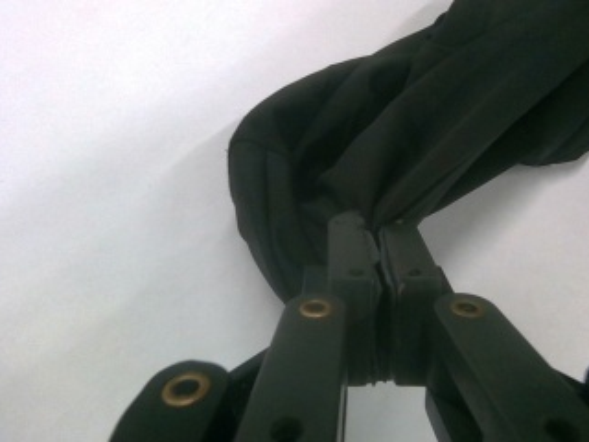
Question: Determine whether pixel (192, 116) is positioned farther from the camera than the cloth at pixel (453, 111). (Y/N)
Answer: Y

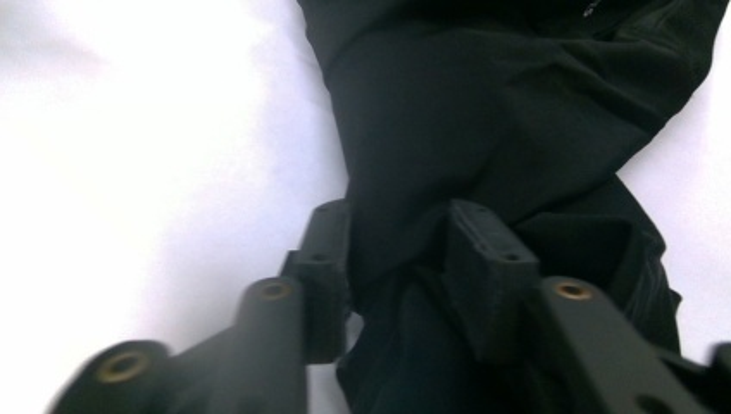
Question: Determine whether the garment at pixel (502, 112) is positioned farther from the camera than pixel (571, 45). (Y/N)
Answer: N

